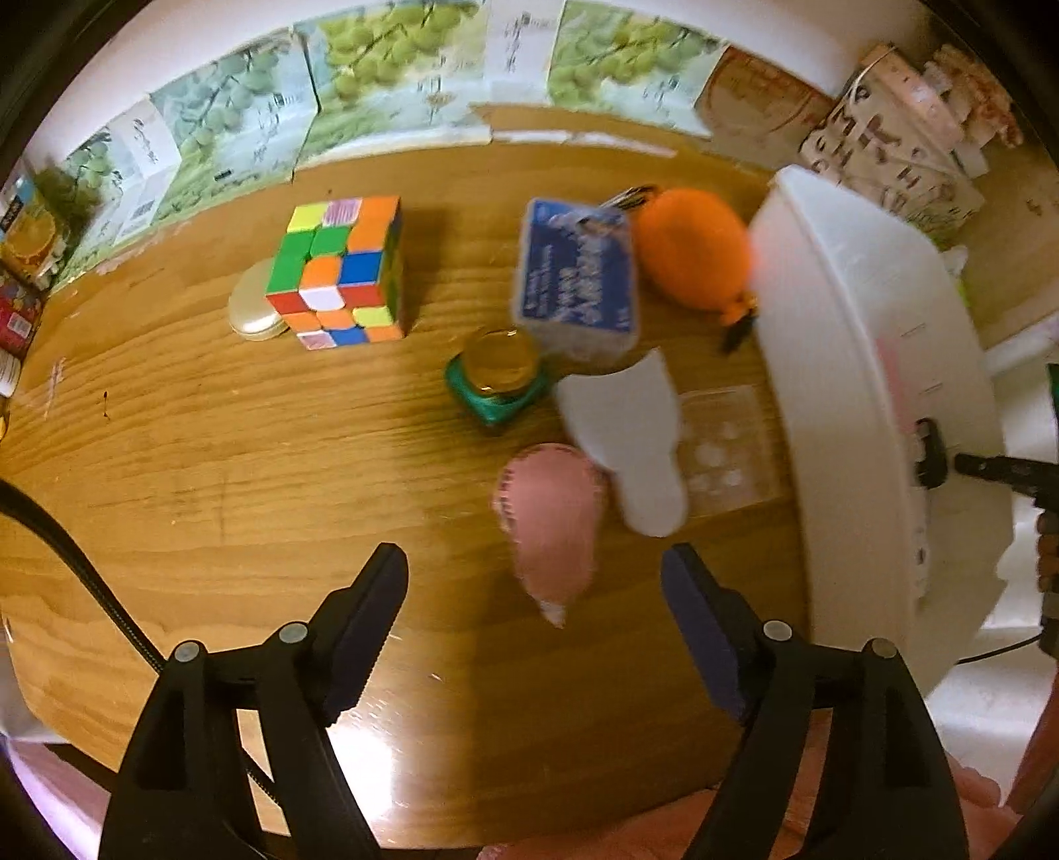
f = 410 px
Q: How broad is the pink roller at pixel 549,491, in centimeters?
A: About 4.1 centimeters.
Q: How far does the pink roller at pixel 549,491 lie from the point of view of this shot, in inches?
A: About 7.0 inches.
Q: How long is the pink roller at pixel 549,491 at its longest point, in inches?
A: About 2.7 inches.
